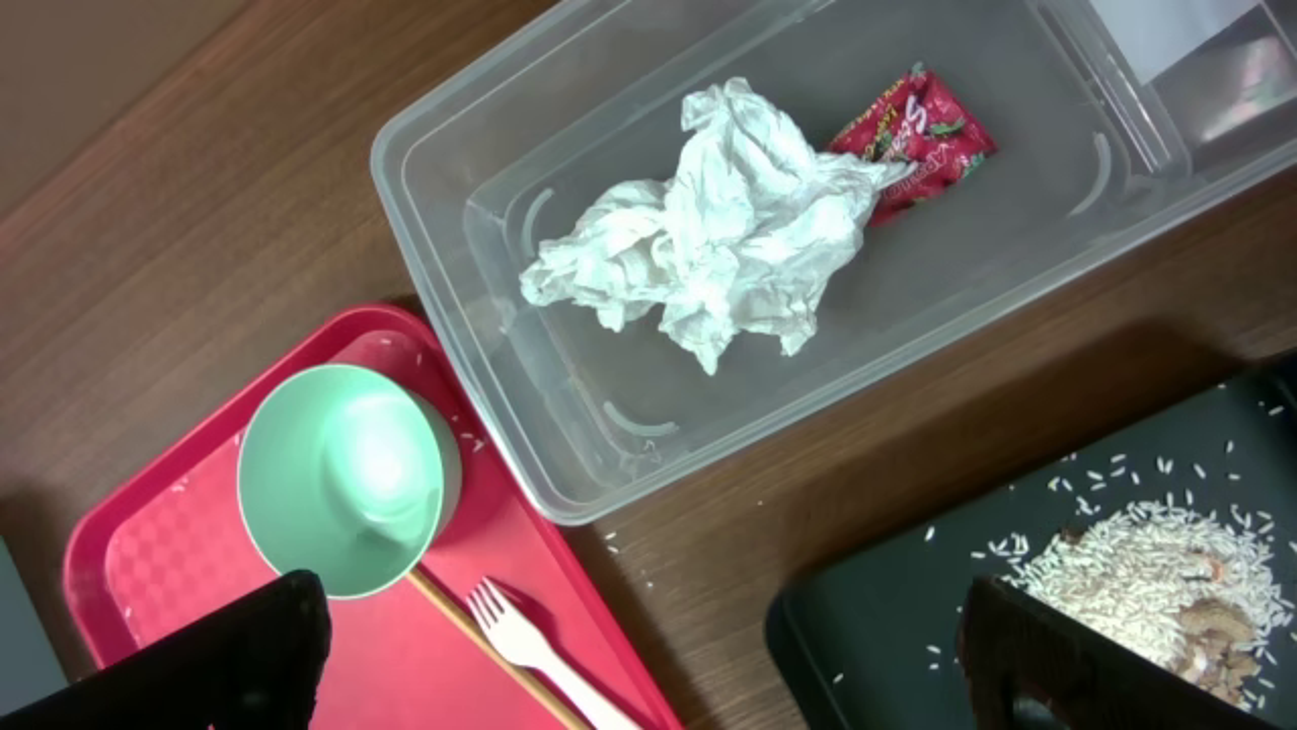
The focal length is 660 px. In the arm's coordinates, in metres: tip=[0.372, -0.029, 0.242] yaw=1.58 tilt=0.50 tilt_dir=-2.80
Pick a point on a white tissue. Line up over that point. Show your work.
White tissue: pixel (722, 242)
Spot straight below the gripper: (730, 452)
Gap right in the image: about -0.001 m
Gap up in the image: about 0.100 m
Image right, in the arm's axes = (cos(yaw), sin(yaw)) = (cos(1.58), sin(1.58)) = (-0.009, 1.000)
Image up, in the arm's axes = (-sin(yaw), cos(yaw)) = (-1.000, -0.009)
Move = gap right * image right + gap up * image up = -0.001 * (-0.009, 1.000) + 0.100 * (-1.000, -0.009) = (-0.100, -0.002) m
New position = tip + move = (0.372, -0.029) + (-0.100, -0.002) = (0.272, -0.031) m
Length of the move = sqrt((-0.100)^2 + (-0.002)^2) = 0.100 m
Lined up before the move (within 0.02 m)? 0.100 >= 0.02, so no
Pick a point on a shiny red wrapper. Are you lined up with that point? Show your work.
Shiny red wrapper: pixel (917, 128)
Spot straight below the gripper: (730, 452)
Gap right in the image: about 0.088 m
Gap up in the image: about 0.155 m
Image right, in the arm's axes = (cos(yaw), sin(yaw)) = (cos(1.58), sin(1.58)) = (-0.009, 1.000)
Image up, in the arm's axes = (-sin(yaw), cos(yaw)) = (-1.000, -0.009)
Move = gap right * image right + gap up * image up = 0.088 * (-0.009, 1.000) + 0.155 * (-1.000, -0.009) = (-0.156, 0.087) m
New position = tip + move = (0.372, -0.029) + (-0.156, 0.087) = (0.216, 0.058) m
Length of the move = sqrt((-0.156)^2 + 0.087^2) = 0.179 m
Lined up (within 0.02 m)? 0.179 >= 0.02, so no
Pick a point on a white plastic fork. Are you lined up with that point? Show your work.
White plastic fork: pixel (515, 637)
Spot straight below the gripper: (730, 452)
Gap right in the image: about -0.115 m
Gap up in the image: about -0.103 m
Image right, in the arm's axes = (cos(yaw), sin(yaw)) = (cos(1.58), sin(1.58)) = (-0.009, 1.000)
Image up, in the arm's axes = (-sin(yaw), cos(yaw)) = (-1.000, -0.009)
Move = gap right * image right + gap up * image up = -0.115 * (-0.009, 1.000) + (-0.103) * (-1.000, -0.009) = (0.104, -0.114) m
New position = tip + move = (0.372, -0.029) + (0.104, -0.114) = (0.476, -0.143) m
Length of the move = sqrt(0.104^2 + (-0.114)^2) = 0.154 m
Lined up (within 0.02 m)? 0.154 >= 0.02, so no
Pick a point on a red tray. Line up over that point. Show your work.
Red tray: pixel (159, 560)
Spot straight below the gripper: (730, 452)
Gap right in the image: about -0.355 m
Gap up in the image: about -0.077 m
Image right, in the arm's axes = (cos(yaw), sin(yaw)) = (cos(1.58), sin(1.58)) = (-0.009, 1.000)
Image up, in the arm's axes = (-sin(yaw), cos(yaw)) = (-1.000, -0.009)
Move = gap right * image right + gap up * image up = -0.355 * (-0.009, 1.000) + (-0.077) * (-1.000, -0.009) = (0.080, -0.354) m
New position = tip + move = (0.372, -0.029) + (0.080, -0.354) = (0.452, -0.383) m
Length of the move = sqrt(0.080^2 + (-0.354)^2) = 0.363 m
Lined up before the move (within 0.02 m)? 0.363 >= 0.02, so no
